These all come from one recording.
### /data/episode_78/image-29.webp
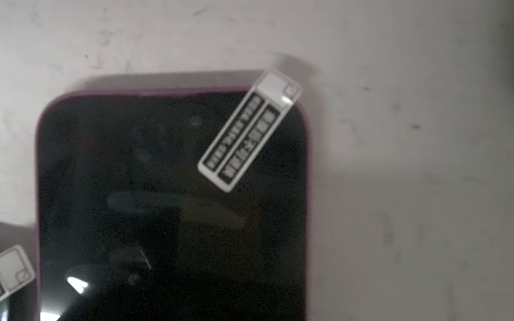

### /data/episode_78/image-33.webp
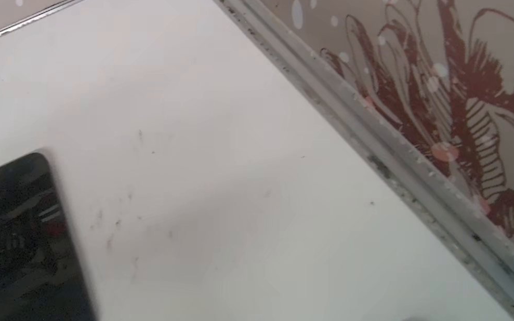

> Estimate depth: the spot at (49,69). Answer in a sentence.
The estimated depth of the spot at (49,69) from the camera is 30.6cm.
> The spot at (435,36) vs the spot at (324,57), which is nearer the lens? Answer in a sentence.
From the camera's viewpoint, the closer of the spot at (435,36) and the spot at (324,57) is the spot at (435,36).
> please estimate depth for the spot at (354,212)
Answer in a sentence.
As far as I can tell, the spot at (354,212) is 26.8cm from the camera.
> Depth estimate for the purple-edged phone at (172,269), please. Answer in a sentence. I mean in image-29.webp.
The range from the camera to the purple-edged phone at (172,269) is 8.6cm.
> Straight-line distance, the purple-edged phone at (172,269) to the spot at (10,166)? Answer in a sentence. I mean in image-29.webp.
The actual distance between the purple-edged phone at (172,269) and the spot at (10,166) is close to 5.6cm.
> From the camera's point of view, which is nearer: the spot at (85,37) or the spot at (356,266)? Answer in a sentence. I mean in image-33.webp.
Of the spot at (85,37) and the spot at (356,266), nearest the camera position is the spot at (356,266).
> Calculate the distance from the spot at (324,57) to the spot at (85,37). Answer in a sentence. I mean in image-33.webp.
Taking depth into account, the spot at (324,57) and the spot at (85,37) are 25.1cm apart.
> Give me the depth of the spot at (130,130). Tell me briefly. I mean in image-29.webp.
The spot at (130,130) sits 8.4cm from the camera.
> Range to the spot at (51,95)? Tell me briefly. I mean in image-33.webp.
The camera is separated from the spot at (51,95) by 29.1cm.
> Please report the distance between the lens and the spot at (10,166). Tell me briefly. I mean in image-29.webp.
The spot at (10,166) sits 8.9cm from the camera.
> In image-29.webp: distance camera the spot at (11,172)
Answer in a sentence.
The distance between the lens and the spot at (11,172) is 8.9cm.
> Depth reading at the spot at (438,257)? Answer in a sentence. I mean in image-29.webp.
The z-distance from the camera to the spot at (438,257) is 10.6cm.
